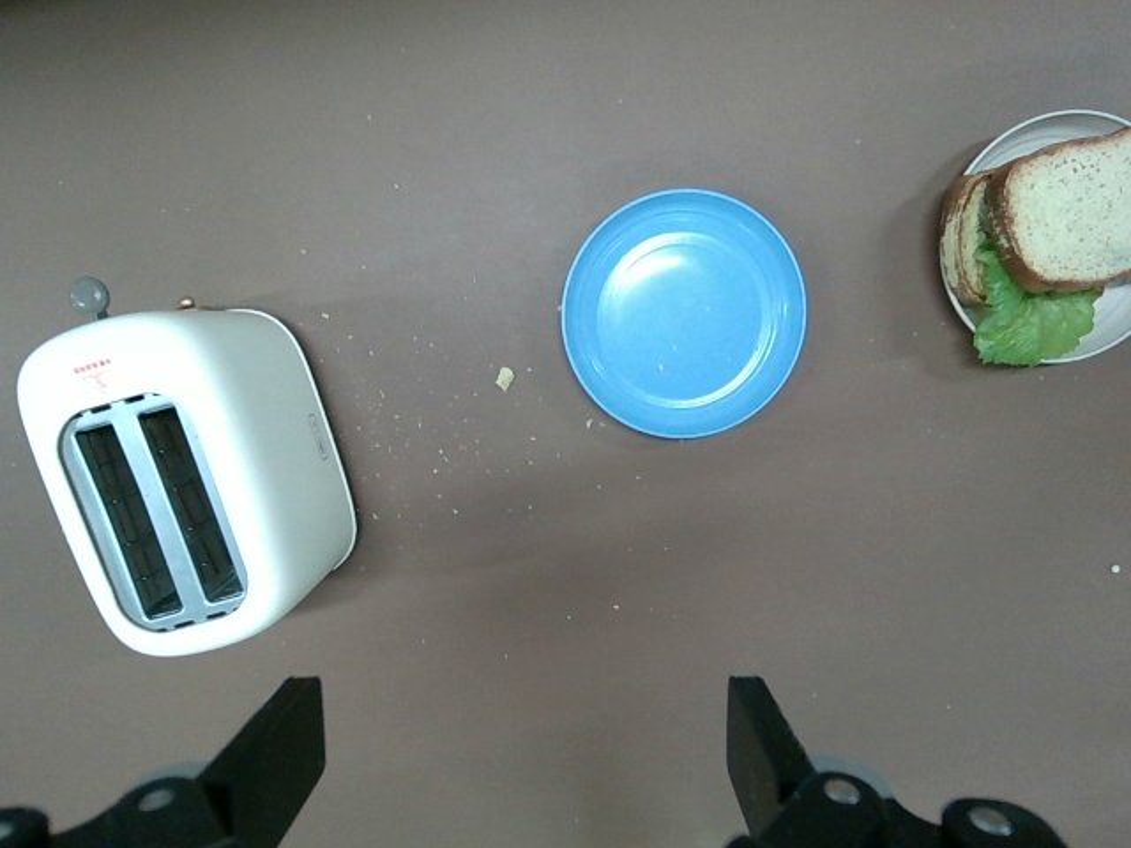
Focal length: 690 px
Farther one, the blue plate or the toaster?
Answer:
blue plate
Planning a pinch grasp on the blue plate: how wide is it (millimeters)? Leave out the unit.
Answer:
198
